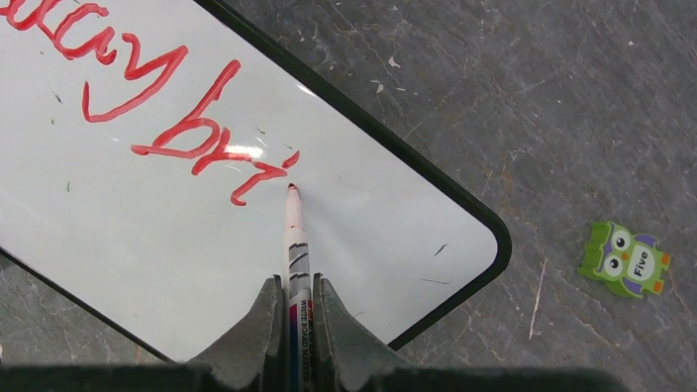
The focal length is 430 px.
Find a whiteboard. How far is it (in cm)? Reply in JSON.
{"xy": [99, 200], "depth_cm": 22.5}
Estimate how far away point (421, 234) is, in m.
0.19
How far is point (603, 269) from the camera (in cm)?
35.3
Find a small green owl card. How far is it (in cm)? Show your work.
Pixel: (624, 262)
Opposite edges: (584, 248), (661, 273)
Span in pixels = sqrt((661 - 584)^2 + (273 - 248)^2) = 81 px
Physical span: about 6.6 cm
Depth = focal length * physical span / span in pixels = 430 * 6.6 / 81 = 35.0 cm
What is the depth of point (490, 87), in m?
0.36
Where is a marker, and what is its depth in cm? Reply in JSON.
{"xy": [300, 306], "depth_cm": 10.9}
